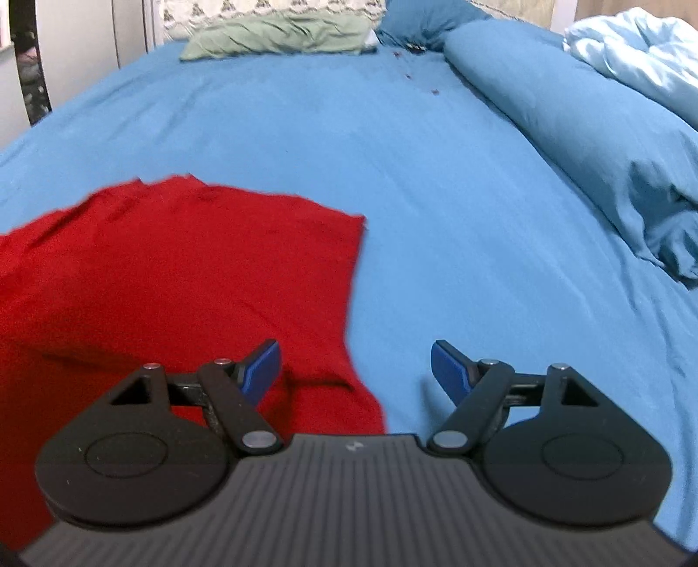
Input: So how much further back is the rolled blue duvet at 567,122 than the spot at 135,190, then?
Output: Close to 9.1 cm.
Input: What is the depth value of the spot at 513,146?
Output: The spot at 513,146 sits about 39.3 cm away.
Input: Which is the far one, the spot at 371,474 or the spot at 567,259?
Output: It's the spot at 567,259.
Input: How far from the camera would you say the spot at 244,80 is?
Output: That's 57.0 cm.
